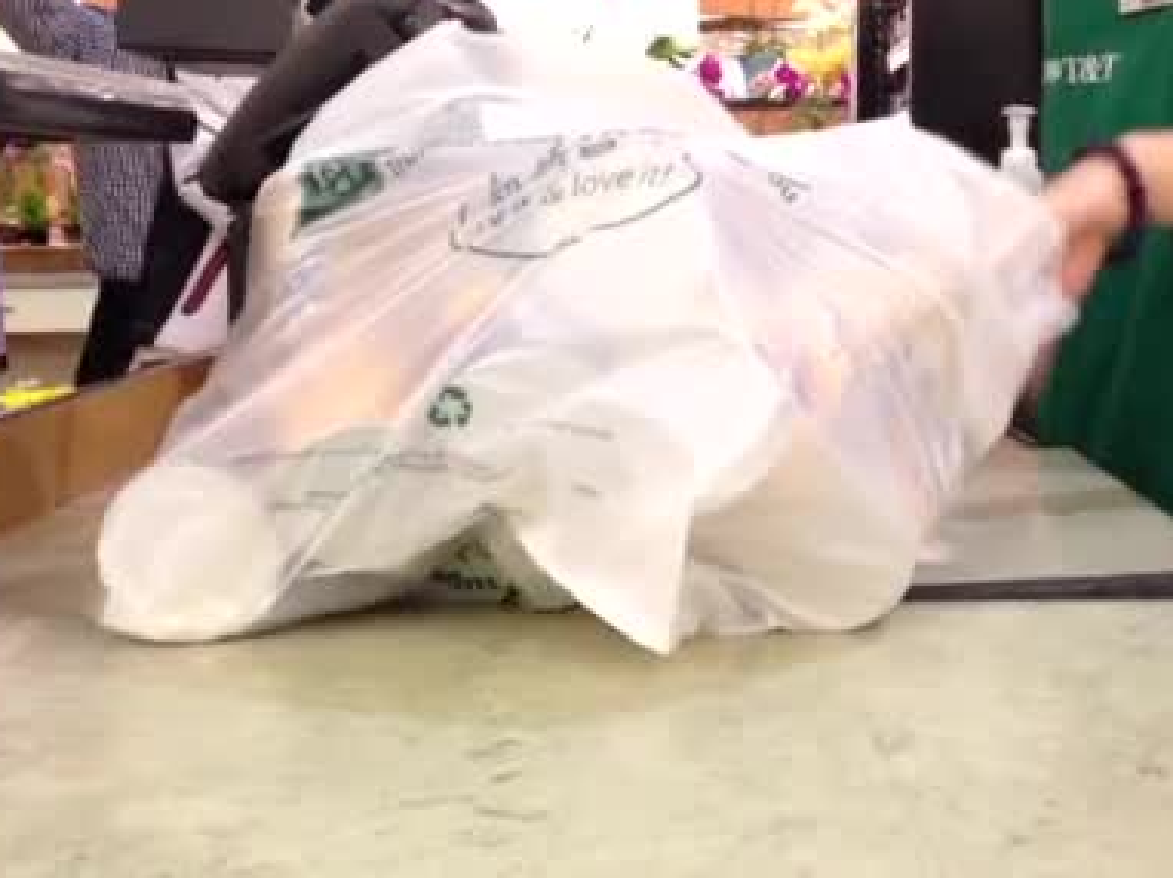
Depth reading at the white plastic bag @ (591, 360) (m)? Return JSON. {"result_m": 1.175}
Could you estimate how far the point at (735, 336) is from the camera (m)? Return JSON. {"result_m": 1.165}
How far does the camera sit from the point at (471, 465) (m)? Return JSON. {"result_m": 1.174}
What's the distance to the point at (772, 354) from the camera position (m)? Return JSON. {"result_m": 1.179}
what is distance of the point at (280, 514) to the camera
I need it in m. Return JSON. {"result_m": 1.202}
